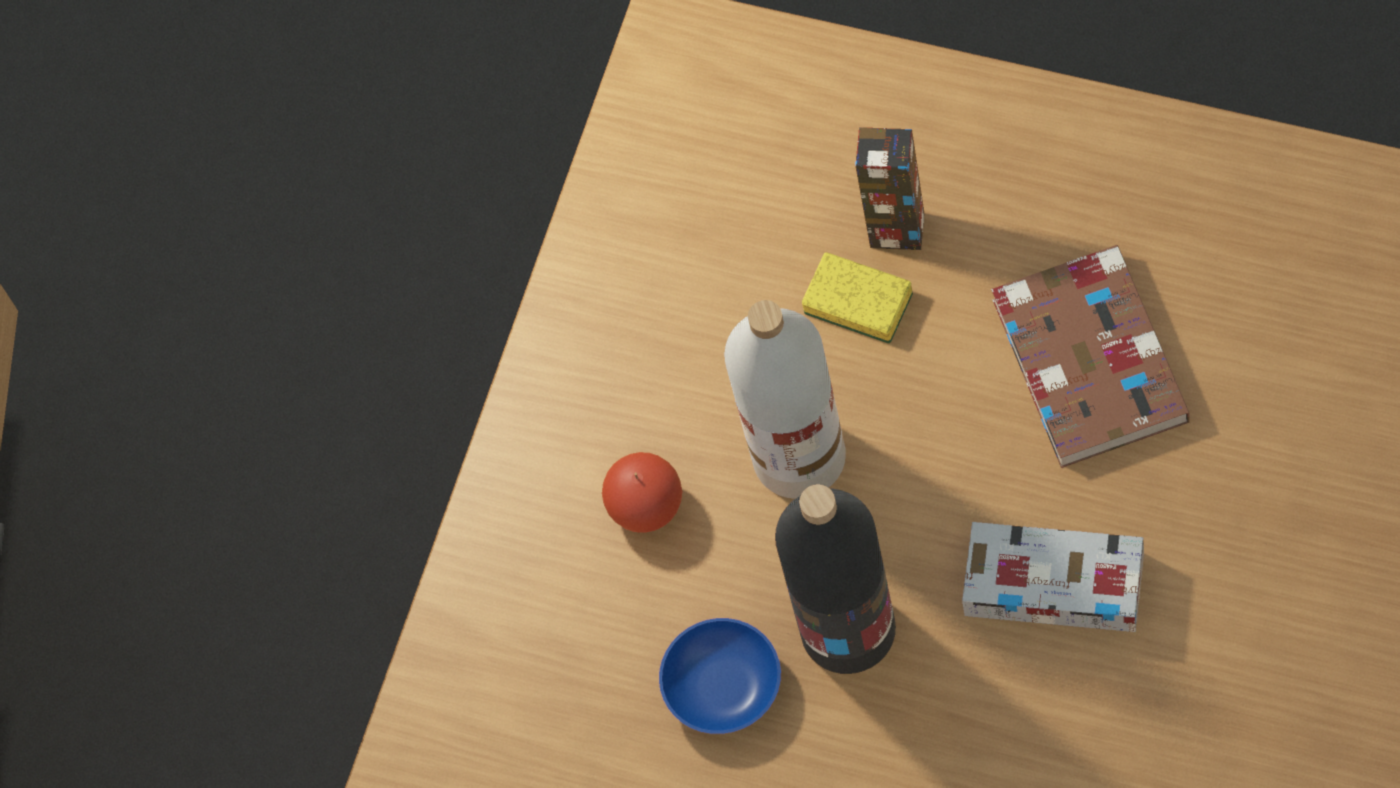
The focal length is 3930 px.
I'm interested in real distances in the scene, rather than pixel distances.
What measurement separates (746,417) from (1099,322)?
374 millimetres

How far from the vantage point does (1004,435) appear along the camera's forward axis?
3.670 metres

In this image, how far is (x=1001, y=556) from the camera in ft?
11.742

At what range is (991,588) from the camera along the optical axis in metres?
3.568

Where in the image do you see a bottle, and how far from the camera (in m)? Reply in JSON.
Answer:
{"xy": [785, 400], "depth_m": 3.465}

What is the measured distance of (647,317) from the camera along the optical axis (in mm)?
3764

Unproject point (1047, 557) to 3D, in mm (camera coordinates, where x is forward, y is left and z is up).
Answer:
(3573, -316, -149)

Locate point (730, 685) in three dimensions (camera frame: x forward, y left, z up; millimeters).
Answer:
(3598, -28, -267)

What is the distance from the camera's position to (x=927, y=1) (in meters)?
4.660

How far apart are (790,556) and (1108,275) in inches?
19.91

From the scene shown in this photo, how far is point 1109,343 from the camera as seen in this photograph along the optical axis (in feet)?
12.037

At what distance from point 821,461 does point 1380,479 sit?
1.685 feet

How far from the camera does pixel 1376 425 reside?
3.630 metres

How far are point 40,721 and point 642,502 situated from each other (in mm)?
1093

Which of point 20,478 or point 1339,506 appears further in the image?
point 20,478

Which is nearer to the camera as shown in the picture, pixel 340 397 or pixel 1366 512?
pixel 1366 512

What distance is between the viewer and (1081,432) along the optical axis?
11.929 feet

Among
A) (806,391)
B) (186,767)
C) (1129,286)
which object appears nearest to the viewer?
(806,391)
